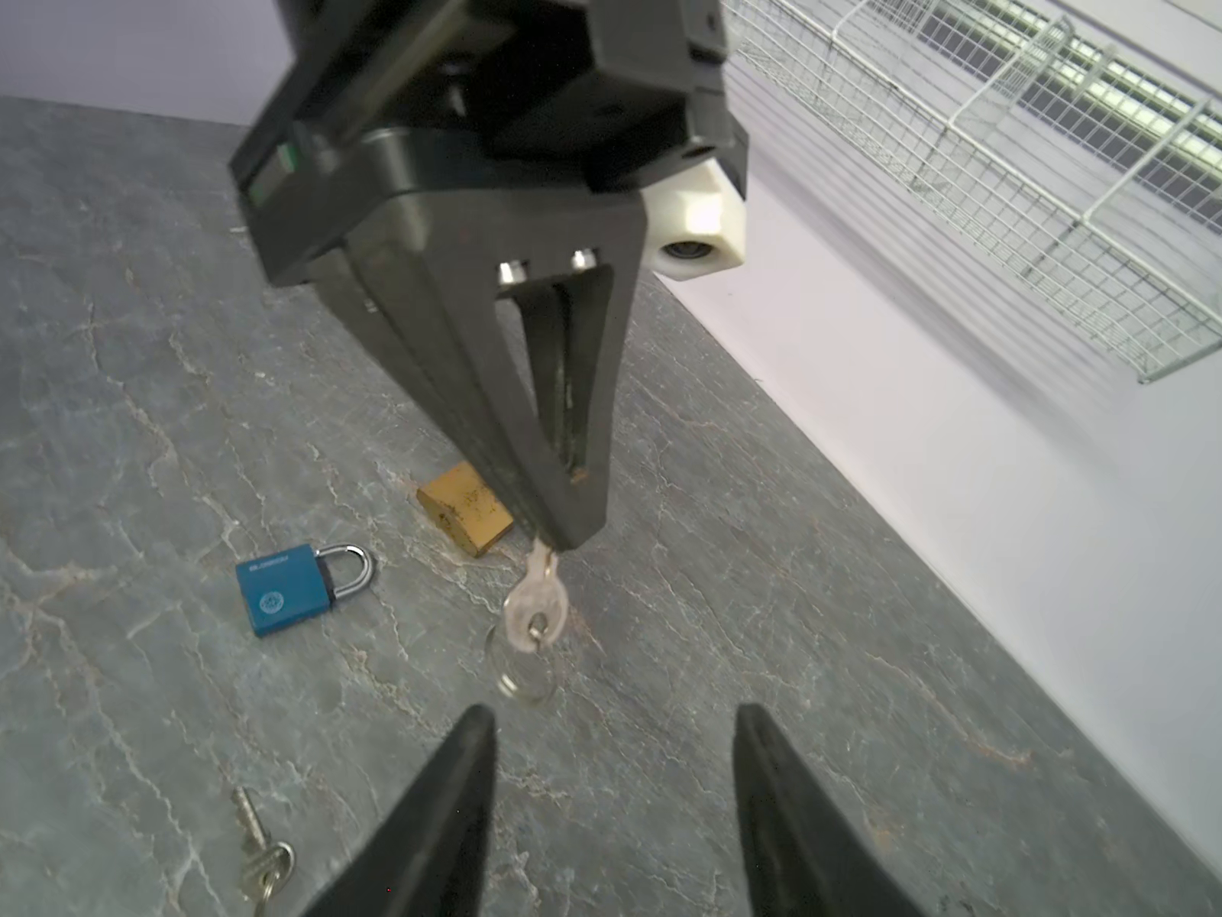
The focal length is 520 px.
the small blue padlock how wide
37 mm

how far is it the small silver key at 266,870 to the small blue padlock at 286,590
111 mm

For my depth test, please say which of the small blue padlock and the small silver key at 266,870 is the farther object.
the small blue padlock

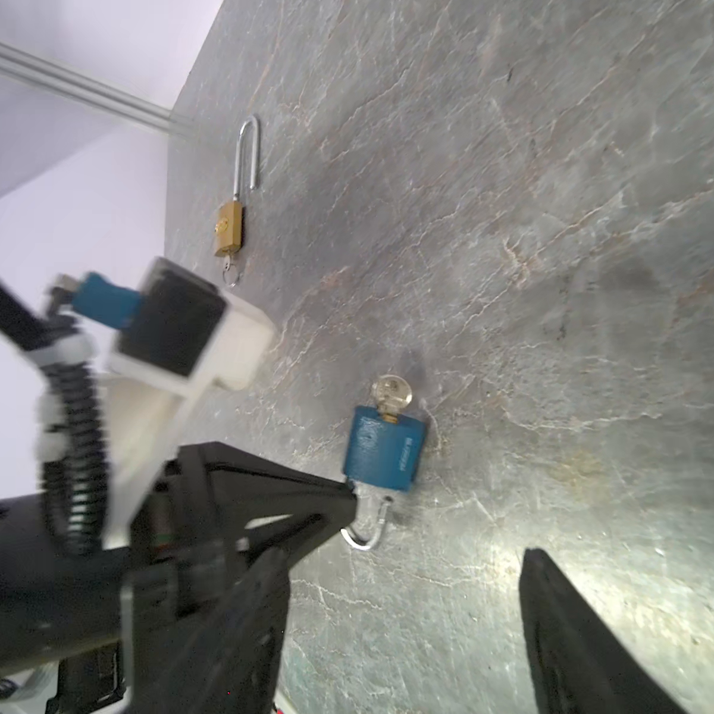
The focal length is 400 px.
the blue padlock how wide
37 mm

